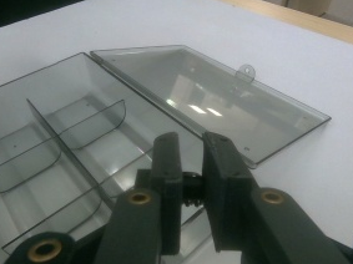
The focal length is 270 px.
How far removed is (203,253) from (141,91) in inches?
4.57

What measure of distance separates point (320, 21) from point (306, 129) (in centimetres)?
29.2

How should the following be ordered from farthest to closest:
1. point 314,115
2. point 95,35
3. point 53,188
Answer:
point 95,35 > point 314,115 > point 53,188

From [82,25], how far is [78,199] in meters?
0.31

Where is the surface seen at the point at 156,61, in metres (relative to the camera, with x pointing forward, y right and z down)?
(0.306, -0.023, -0.079)

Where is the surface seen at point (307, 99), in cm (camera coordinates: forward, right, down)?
(25.9, 12.3, -3.0)

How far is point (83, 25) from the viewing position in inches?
15.27

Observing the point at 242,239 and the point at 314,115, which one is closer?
the point at 242,239

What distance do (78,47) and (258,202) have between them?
0.34 meters

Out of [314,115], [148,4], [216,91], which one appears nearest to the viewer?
[314,115]

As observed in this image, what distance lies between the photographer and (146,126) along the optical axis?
230mm

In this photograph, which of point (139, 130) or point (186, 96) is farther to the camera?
point (186, 96)

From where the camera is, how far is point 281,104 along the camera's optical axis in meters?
0.26

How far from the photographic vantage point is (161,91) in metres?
0.27

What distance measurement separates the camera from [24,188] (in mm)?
191

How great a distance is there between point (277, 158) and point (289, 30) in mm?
226

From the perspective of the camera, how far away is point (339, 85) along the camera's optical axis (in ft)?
0.90

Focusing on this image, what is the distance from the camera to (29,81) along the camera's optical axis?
0.721 ft

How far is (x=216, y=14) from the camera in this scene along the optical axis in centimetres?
40.3

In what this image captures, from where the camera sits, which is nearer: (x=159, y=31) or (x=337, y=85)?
(x=337, y=85)

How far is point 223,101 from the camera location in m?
0.26

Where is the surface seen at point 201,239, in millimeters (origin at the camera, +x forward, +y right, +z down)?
(165, 15, 66)

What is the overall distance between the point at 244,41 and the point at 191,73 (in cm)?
9.8
